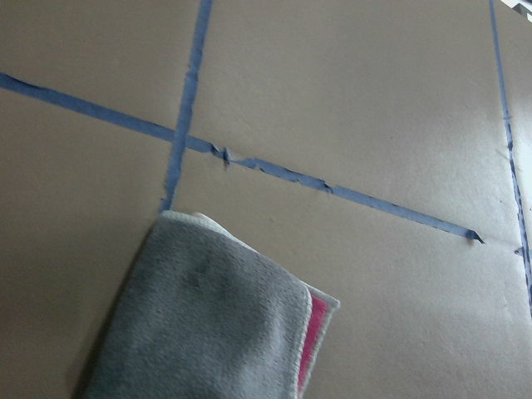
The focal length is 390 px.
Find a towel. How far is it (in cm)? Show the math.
Location: (213, 322)
Endpoints: (120, 297), (309, 371)
Size in pixels = sqrt((309 - 120)**2 + (371 - 297)**2) = 203 px
Physical size ~ 13.9 cm
Distance from the camera = focal length * physical size / size in pixels = 390 * 13.9 / 203 = 26.7 cm
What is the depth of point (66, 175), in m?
0.236
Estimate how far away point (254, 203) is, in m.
0.290
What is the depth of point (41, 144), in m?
0.235
